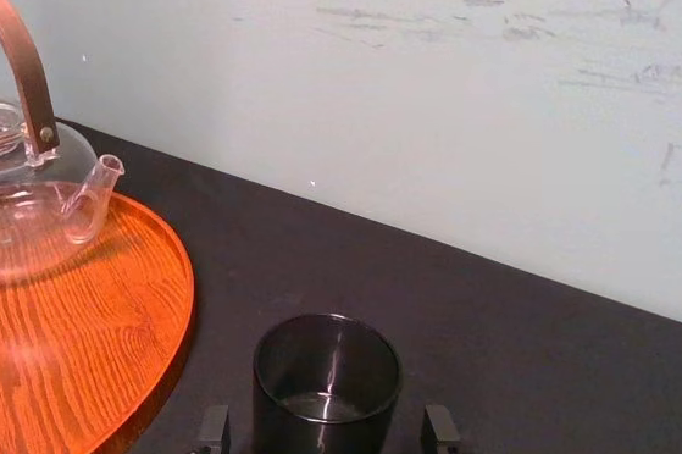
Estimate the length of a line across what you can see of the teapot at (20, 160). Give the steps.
Physical size ≈ 15.4 cm
Edges: (20, 18), (20, 278)
Size in the image = 278 - 18 = 260 px
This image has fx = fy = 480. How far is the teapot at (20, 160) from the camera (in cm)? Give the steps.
Distance from the camera = focal length · physical size / size in the image = 480 · 15.4 / 260 = 28.4 cm
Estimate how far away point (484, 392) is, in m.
0.28
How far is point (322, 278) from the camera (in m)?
0.36
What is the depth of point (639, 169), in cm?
32.7
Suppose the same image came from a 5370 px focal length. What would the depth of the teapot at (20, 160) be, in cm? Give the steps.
Distance from the camera = focal length · physical size / size in the image = 5370 · 15.4 / 260 = 318.1 cm
